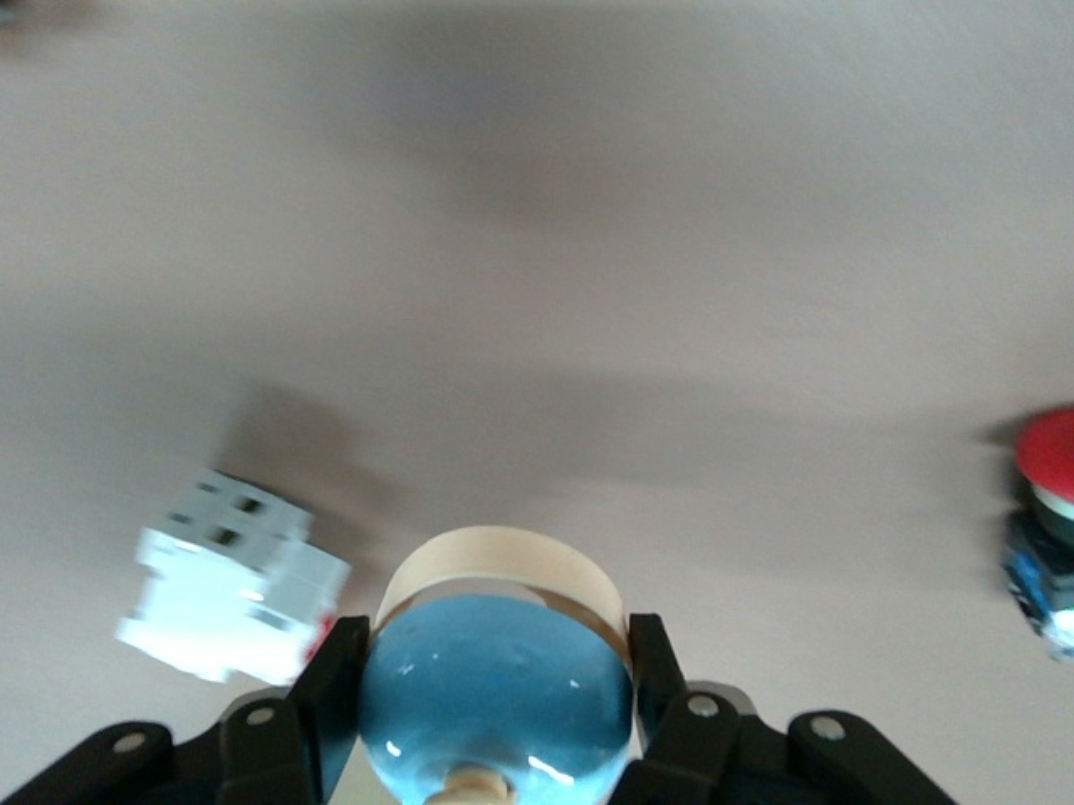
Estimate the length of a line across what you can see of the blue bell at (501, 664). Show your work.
Physical size: about 5.2 cm
Opposite edges: (366, 664), (631, 664)
Size in the image = 631 - 366 = 265 px
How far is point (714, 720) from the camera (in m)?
0.108
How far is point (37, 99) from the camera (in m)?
0.185
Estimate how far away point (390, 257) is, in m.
0.196
